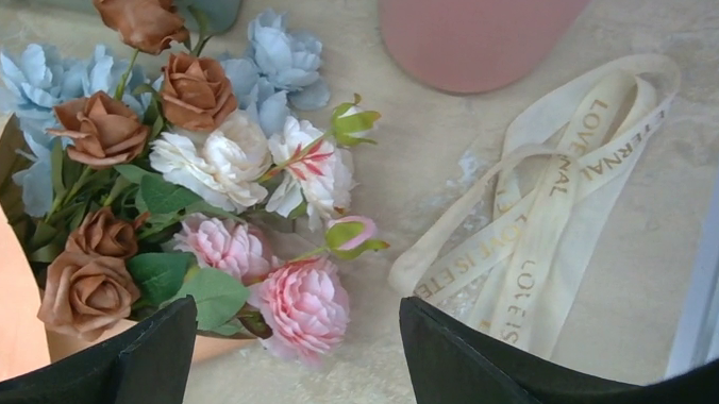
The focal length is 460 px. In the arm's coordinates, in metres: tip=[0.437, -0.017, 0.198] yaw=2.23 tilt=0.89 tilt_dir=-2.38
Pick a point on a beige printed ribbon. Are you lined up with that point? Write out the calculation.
Beige printed ribbon: pixel (538, 221)
Going straight down, the gripper lands at: (327, 288)
Error right in the picture ≈ 0.140 m
Error up in the picture ≈ 0.041 m
Picture right, in the arm's axes = (cos(yaw), sin(yaw)) = (cos(2.23), sin(2.23)) = (-0.612, 0.790)
Picture up, in the arm's axes = (-sin(yaw), cos(yaw)) = (-0.790, -0.612)
Move = error right × picture right + error up × picture up = 0.140 × (-0.612, 0.790) + 0.041 × (-0.790, -0.612) = (-0.118, 0.086) m
Target = tip + move = (0.437, -0.017) + (-0.118, 0.086) = (0.319, 0.069) m
Length of the move = √((-0.118)² + 0.086²) = 0.146 m
Lined up (within 0.02 m)? 0.146 ≥ 0.02, so no
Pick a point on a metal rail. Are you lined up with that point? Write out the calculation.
Metal rail: pixel (718, 252)
Going straight down, the gripper lands at: (327, 288)
Error right in the picture ≈ 0.259 m
Error up in the picture ≈ 0.019 m
Picture right, in the arm's axes = (cos(yaw), sin(yaw)) = (cos(2.23), sin(2.23)) = (-0.612, 0.790)
Picture up, in the arm's axes = (-sin(yaw), cos(yaw)) = (-0.790, -0.612)
Move = error right × picture right + error up × picture up = 0.259 × (-0.612, 0.790) + 0.019 × (-0.790, -0.612) = (-0.174, 0.193) m
Target = tip + move = (0.437, -0.017) + (-0.174, 0.193) = (0.263, 0.176) m
Length of the move = √((-0.174)² + 0.193²) = 0.260 m
Lined up (within 0.02 m)? 0.260 ≥ 0.02, so no
